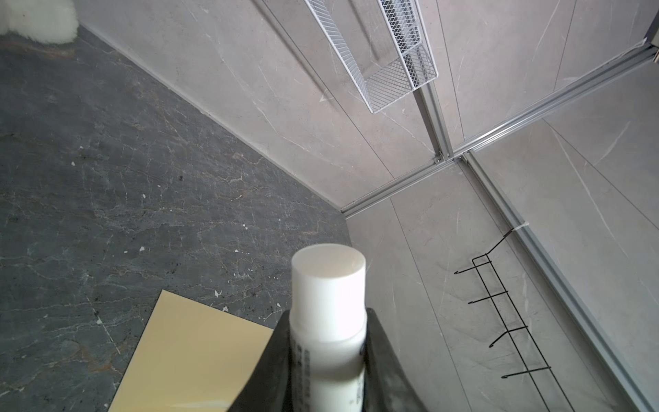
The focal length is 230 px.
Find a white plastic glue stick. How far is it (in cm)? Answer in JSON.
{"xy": [328, 311], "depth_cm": 6.3}
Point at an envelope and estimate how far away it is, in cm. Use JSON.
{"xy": [200, 348], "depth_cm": 28.7}
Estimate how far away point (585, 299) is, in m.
0.516
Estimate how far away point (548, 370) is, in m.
0.506
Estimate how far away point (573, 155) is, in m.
0.624
